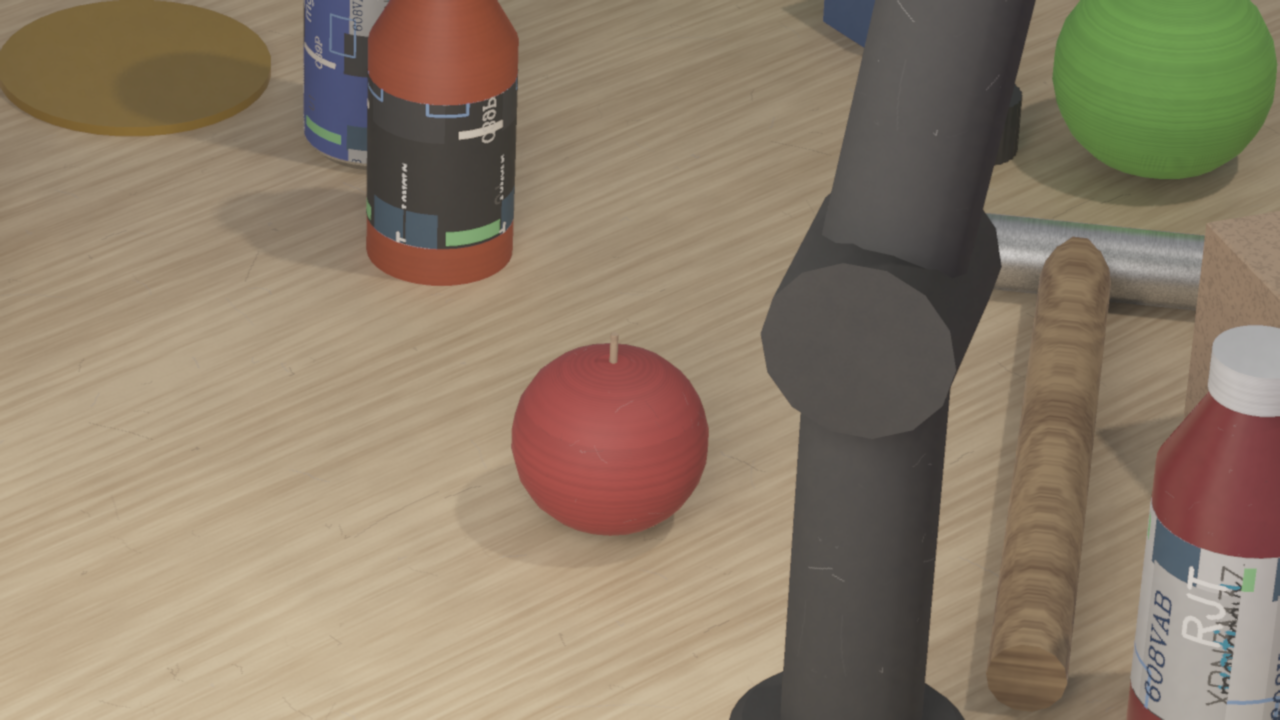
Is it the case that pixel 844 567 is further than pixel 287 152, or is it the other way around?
pixel 287 152

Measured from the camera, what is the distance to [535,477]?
4.892 ft

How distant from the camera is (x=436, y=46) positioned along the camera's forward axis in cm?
160.0

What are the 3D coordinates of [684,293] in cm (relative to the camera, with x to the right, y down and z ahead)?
(1.6, -2.3, 164.7)

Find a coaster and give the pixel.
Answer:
[134, 68]

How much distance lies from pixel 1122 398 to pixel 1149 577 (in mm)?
206

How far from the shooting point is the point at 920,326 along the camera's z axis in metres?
1.261

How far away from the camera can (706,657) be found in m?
1.457

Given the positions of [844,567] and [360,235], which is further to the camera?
[360,235]

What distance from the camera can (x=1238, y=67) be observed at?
1690 mm

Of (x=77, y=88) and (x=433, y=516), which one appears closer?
(x=433, y=516)

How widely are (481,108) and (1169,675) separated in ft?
1.150

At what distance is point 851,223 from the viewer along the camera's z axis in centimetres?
126.5

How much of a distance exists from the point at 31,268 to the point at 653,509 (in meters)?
0.279

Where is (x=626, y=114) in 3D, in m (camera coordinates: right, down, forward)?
(-0.005, -0.093, 1.759)

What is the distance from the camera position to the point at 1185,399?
1.599 meters

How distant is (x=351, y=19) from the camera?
1.679 meters

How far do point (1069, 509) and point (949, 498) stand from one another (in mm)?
58
